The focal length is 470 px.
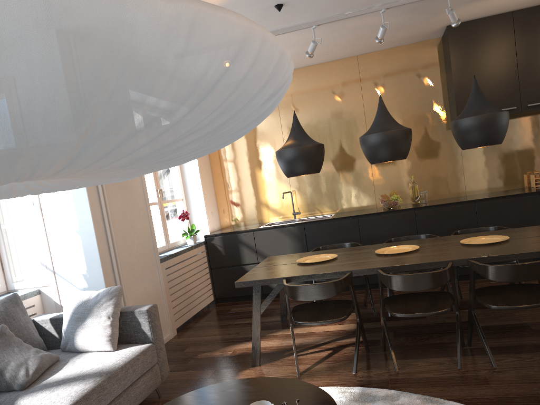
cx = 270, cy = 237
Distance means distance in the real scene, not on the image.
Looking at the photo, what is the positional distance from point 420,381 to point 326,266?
3.65ft

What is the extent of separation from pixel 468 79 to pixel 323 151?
2.36m

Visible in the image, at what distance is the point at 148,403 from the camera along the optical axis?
10.7 feet

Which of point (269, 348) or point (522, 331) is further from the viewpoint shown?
point (269, 348)

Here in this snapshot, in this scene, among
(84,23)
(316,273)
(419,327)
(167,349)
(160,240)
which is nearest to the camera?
(84,23)

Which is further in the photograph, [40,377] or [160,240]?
[160,240]

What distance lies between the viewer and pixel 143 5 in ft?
1.95

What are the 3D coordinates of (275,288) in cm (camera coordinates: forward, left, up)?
(360, -4, -39)

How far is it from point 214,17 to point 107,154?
1.05 feet

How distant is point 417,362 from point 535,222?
263cm

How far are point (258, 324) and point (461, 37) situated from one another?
3834 millimetres

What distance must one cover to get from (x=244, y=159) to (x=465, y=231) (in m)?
3.02

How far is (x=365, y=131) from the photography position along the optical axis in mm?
5859

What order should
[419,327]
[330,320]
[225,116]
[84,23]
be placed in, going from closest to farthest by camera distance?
[84,23], [225,116], [330,320], [419,327]

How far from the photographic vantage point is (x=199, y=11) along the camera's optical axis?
0.66m

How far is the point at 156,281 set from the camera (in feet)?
15.1

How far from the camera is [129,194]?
430 centimetres

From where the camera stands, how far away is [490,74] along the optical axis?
5020 mm

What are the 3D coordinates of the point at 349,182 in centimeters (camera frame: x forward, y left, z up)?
(600, -102, 71)

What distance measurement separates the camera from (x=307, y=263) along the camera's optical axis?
390 cm

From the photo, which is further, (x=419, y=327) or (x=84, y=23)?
(x=419, y=327)

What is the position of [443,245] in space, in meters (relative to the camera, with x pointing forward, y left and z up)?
(3.78, -1.40, -0.06)

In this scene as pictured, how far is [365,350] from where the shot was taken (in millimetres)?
3605
